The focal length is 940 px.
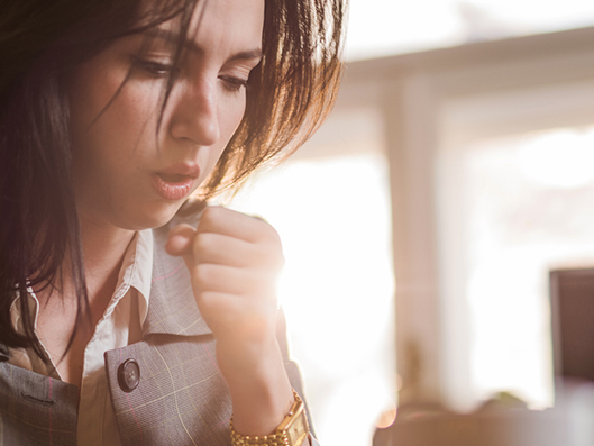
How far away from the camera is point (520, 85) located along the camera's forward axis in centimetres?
267

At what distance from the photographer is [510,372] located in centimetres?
261

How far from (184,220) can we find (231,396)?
11.1 inches

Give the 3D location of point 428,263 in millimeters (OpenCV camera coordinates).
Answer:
(362, 113, 2618)

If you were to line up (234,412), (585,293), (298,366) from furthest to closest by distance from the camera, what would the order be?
1. (585,293)
2. (298,366)
3. (234,412)

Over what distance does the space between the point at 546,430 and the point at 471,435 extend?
4cm

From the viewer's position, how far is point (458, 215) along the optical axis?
272 centimetres

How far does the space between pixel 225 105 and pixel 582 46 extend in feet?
6.61

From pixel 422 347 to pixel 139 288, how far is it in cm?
179

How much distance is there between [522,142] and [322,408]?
960 mm

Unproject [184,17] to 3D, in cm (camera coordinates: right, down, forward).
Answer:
(-9, -17, 78)

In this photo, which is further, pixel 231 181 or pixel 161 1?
pixel 231 181

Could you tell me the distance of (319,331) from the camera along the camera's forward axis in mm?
2439

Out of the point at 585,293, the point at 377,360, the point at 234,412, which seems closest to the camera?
the point at 234,412

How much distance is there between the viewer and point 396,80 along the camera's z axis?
2.75 meters

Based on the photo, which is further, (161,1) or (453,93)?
(453,93)

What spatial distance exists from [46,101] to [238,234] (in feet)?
0.79

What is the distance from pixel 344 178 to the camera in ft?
8.95

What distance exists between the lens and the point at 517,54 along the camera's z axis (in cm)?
269

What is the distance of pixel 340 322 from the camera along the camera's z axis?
247 centimetres

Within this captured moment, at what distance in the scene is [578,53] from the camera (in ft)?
8.66

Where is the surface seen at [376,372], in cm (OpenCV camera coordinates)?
(21, 40, 253)

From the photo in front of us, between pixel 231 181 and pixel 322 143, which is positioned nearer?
pixel 231 181
